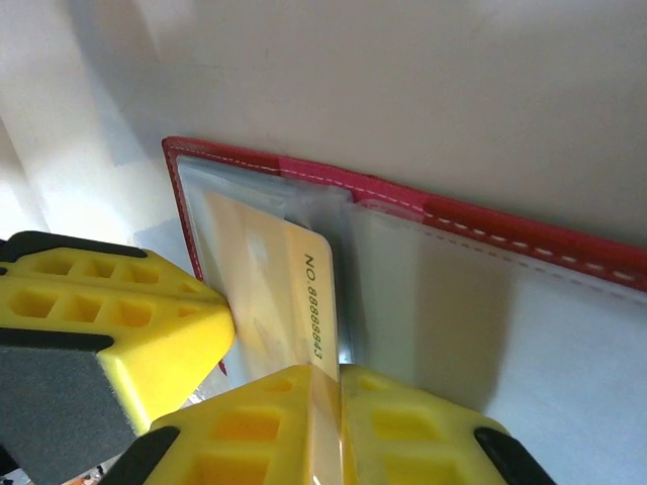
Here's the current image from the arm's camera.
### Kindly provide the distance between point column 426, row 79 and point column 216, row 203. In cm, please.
6.6 cm.

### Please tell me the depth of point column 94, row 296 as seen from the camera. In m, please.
0.110 m.

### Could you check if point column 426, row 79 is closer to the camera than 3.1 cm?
No.

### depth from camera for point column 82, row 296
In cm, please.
10.9 cm.

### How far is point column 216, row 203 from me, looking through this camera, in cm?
10.8 cm.

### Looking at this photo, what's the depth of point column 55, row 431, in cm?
10.2 cm.

